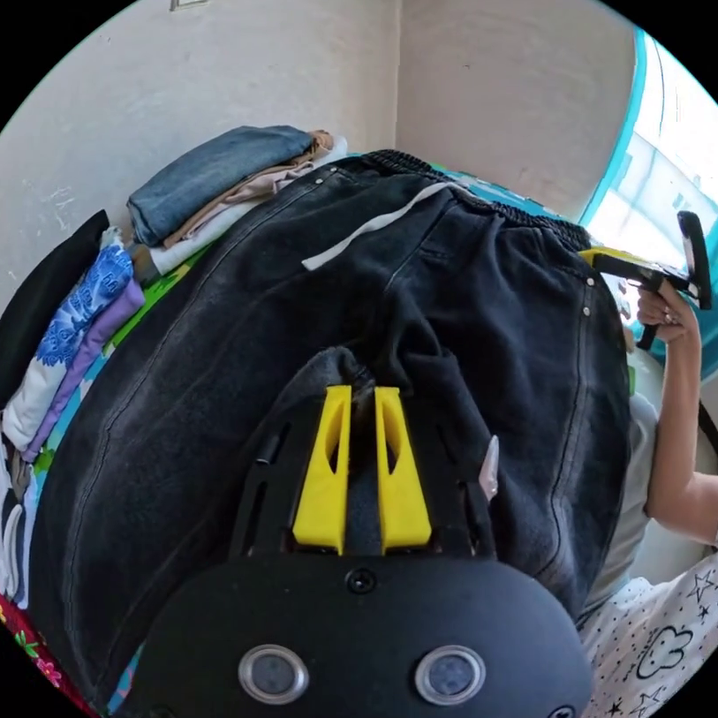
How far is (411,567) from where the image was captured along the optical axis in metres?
0.04

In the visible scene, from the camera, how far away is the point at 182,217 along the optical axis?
0.38m

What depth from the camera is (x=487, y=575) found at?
1.52 inches

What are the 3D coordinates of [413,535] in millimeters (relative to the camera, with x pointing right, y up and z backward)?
(15, -48, -56)

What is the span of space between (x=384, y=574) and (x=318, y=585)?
1.5 centimetres

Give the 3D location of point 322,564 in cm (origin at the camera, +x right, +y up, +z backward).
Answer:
(-0.9, -4.8, -4.5)

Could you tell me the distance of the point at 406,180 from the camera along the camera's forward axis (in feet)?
1.23

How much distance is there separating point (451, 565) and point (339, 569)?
0.03 meters

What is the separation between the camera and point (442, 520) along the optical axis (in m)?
0.06

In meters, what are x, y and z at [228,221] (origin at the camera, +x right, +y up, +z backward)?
(-0.280, 0.301, -0.453)

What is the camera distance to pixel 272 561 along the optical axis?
4.5cm

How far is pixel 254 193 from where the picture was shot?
0.45 metres

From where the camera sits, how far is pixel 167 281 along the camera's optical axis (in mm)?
409

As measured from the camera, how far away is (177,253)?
40.9 centimetres

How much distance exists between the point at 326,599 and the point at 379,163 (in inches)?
24.11
